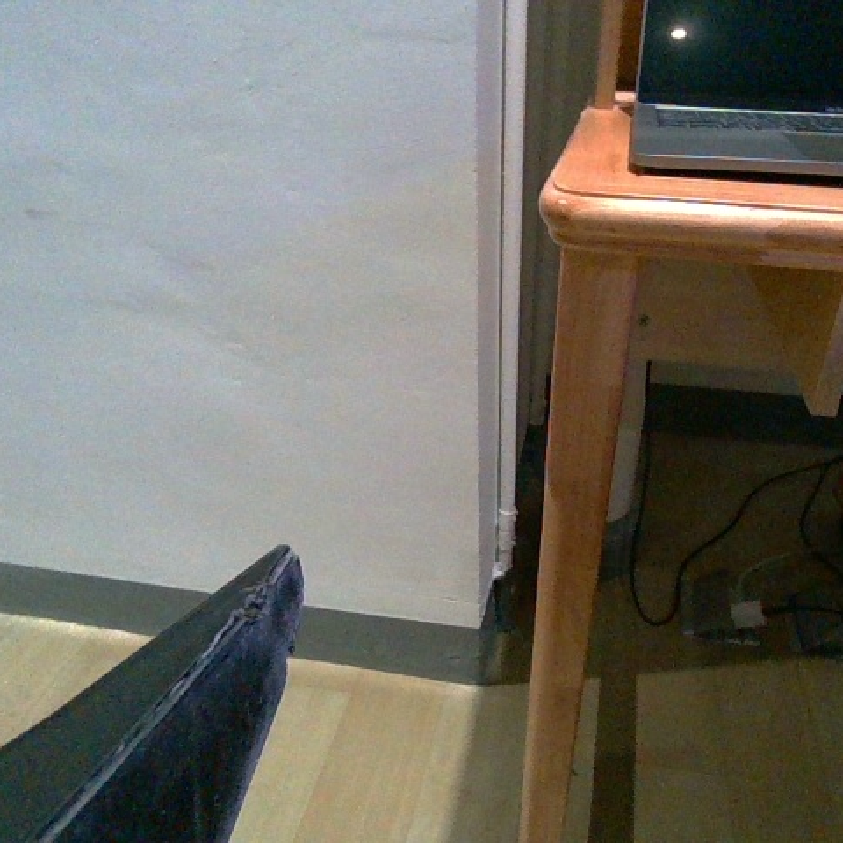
### Does the extended centerline of the gripper come within 1 inch of the desk leg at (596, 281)?
no

### For this image, determine the depth of the desk leg.
13.5 inches

